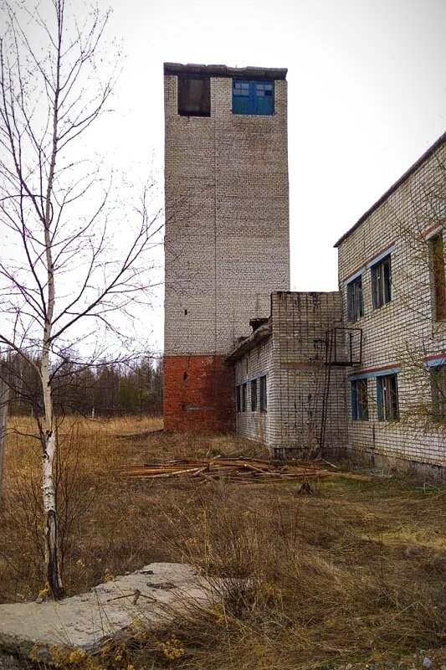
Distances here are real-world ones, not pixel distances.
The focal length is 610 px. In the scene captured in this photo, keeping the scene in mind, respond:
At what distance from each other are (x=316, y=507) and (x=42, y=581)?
17.0ft

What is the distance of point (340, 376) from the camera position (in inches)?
690

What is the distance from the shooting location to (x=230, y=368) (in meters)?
26.2

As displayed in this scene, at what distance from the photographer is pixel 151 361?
5.73 metres

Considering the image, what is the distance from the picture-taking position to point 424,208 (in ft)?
39.3

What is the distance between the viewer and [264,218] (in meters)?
27.6

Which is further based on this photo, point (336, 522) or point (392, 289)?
point (392, 289)

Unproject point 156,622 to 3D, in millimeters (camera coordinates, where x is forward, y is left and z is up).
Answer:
(4355, 481, -2066)

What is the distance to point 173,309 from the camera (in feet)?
86.3

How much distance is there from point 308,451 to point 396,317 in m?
5.11

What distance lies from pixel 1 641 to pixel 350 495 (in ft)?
26.1

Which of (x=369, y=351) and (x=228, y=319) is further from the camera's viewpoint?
(x=228, y=319)

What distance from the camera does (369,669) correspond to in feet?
12.2

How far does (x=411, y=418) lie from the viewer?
8484 millimetres

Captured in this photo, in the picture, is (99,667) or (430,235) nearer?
(99,667)

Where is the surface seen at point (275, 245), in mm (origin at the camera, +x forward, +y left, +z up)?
(27406, -2384, 4030)

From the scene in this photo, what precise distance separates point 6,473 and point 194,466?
452cm

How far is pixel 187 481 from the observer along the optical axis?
41.2 feet

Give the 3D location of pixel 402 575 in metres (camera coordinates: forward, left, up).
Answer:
(5.68, -1.68, -2.25)

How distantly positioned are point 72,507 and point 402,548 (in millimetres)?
3732

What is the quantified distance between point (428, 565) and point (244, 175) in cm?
2346

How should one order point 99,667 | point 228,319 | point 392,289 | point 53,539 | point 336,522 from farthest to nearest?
point 228,319, point 392,289, point 336,522, point 53,539, point 99,667

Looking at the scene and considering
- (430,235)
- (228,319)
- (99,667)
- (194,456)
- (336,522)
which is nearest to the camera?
(99,667)
